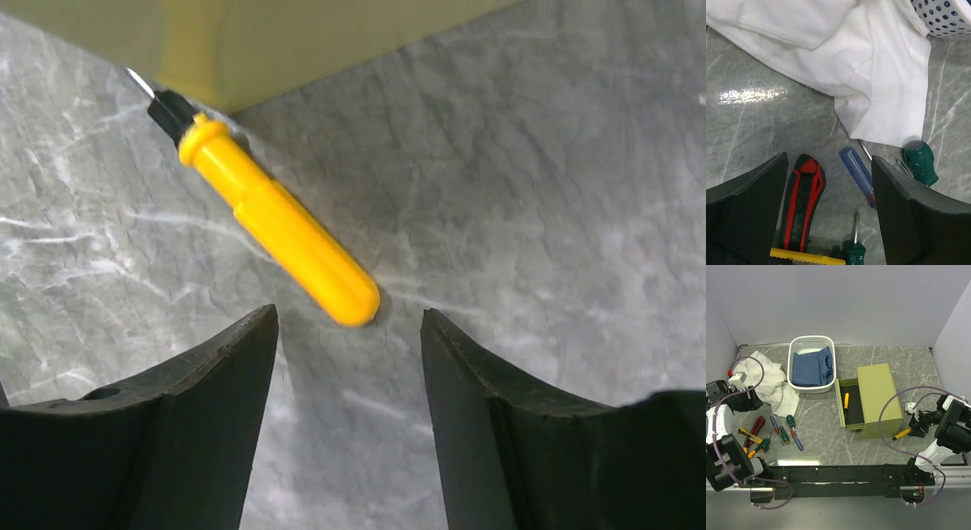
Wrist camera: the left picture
1. For alignment with the yellow screwdriver at (277, 227), is a rightward move of the end effector required?
no
2. How far is the yellow screwdriver at (277, 227) beyond where the jaws currently end, along the gripper axis? Use a full sentence.
Ignoring sideways offset, the yellow screwdriver at (277, 227) is ahead of the fingertips along the gripper's axis by 1.6 cm.
